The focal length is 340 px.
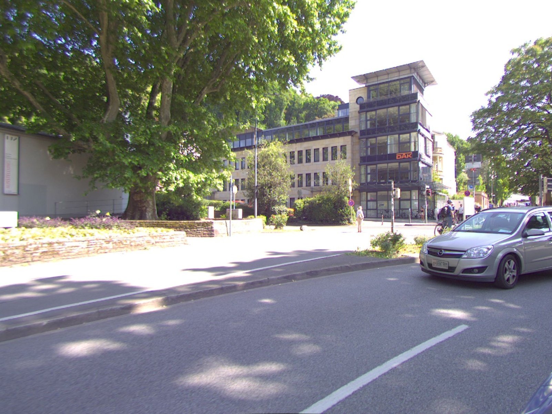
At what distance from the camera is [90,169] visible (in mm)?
18982

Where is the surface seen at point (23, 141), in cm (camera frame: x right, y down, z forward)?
(-1418, -354, 1980)

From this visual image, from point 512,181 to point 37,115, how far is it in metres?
55.4

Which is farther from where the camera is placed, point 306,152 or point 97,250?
point 306,152

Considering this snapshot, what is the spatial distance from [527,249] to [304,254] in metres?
5.30

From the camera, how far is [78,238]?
989 cm

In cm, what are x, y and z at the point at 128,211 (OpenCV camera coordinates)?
(-902, 27, 2138)

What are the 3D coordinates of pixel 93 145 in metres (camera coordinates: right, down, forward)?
(-8.92, -2.89, 17.09)

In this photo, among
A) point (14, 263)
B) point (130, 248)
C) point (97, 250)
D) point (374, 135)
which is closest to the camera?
point (14, 263)

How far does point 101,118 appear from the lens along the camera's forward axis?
1934 centimetres

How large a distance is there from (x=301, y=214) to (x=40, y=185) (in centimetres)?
2142

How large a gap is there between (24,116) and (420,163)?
36469 millimetres

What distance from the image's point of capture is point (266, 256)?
961 cm

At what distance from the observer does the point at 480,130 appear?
39468 mm

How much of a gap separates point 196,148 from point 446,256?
1753cm

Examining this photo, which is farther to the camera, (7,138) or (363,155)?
(363,155)

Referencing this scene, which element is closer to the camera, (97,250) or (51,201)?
(97,250)

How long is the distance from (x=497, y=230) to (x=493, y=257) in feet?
3.18

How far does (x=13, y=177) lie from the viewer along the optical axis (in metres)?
19.2

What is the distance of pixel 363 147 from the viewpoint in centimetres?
4345

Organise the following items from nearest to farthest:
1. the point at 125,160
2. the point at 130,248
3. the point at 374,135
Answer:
the point at 130,248 < the point at 125,160 < the point at 374,135

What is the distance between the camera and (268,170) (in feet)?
122

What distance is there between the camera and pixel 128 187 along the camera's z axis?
21.6 meters
